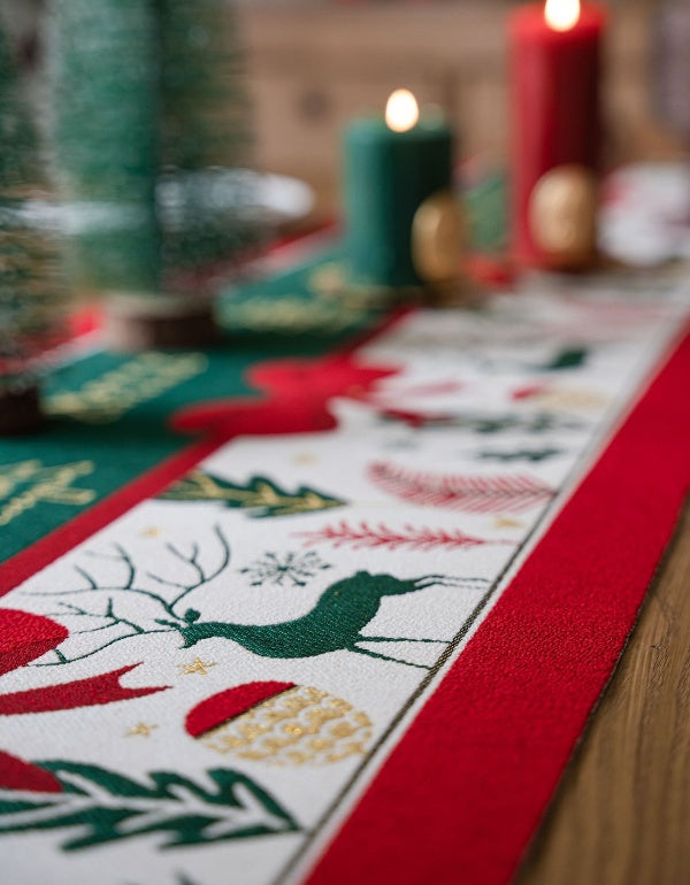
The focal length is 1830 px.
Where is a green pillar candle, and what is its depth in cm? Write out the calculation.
Position in the image: (391, 194)
Edge pixels: (370, 284), (422, 118)
Size in pixels = sqrt((422 - 370)^2 + (284 - 118)^2) = 174 px
Actual size: about 10.2 cm
Depth = focal length * actual size / size in pixels = 1830 * 10.2 / 174 = 107.3 cm
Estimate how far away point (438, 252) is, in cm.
107.3
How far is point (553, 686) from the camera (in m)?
0.62
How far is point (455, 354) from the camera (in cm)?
99.3
